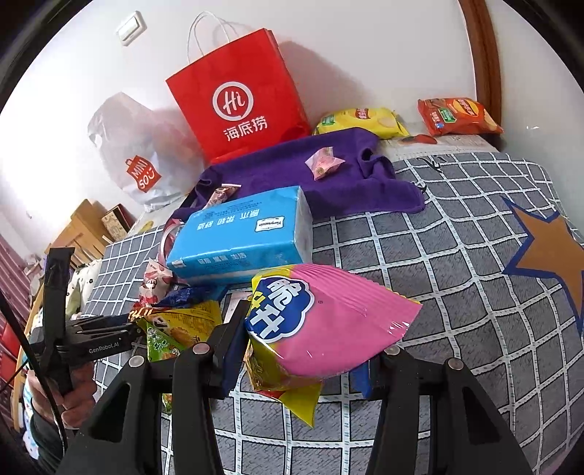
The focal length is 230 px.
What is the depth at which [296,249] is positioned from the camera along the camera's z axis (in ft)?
0.62

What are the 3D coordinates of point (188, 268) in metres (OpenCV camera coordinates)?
(-0.118, 0.021, 0.225)

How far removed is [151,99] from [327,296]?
26.17 inches

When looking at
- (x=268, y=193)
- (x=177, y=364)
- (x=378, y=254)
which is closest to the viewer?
(x=177, y=364)

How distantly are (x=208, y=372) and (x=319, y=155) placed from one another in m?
0.33

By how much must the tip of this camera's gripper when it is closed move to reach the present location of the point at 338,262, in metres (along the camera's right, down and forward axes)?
(0.040, -0.023, 0.093)

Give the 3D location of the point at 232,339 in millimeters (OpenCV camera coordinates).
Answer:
(-25, 35, 80)

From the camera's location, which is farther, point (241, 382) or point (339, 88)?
point (339, 88)

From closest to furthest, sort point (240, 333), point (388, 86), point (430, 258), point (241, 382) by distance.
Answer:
point (240, 333) → point (241, 382) → point (430, 258) → point (388, 86)

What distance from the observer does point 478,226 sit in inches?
7.31

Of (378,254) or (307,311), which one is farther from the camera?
(378,254)

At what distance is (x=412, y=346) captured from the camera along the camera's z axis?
0.14 m

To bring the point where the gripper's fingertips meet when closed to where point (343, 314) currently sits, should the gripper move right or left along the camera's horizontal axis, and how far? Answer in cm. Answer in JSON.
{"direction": "right", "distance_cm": 1.7}

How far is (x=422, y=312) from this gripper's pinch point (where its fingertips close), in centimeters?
10.7

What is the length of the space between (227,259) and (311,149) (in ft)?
0.96

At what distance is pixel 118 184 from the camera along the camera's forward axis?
0.46 meters

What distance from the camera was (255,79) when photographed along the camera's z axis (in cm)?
31.4

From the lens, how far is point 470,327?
131 millimetres

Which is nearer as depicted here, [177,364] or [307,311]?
[177,364]

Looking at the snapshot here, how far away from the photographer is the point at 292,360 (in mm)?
76

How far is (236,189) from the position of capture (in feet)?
1.29

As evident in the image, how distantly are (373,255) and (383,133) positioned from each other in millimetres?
286

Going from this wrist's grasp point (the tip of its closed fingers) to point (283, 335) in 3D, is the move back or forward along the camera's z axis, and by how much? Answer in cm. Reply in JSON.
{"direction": "back", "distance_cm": 4.7}

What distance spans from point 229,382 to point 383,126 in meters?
0.45

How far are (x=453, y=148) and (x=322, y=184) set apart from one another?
26.1 cm

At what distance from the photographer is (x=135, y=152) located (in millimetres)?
371

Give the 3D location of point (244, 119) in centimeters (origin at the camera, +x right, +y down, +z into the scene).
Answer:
(-10.4, -25.4, 38.0)
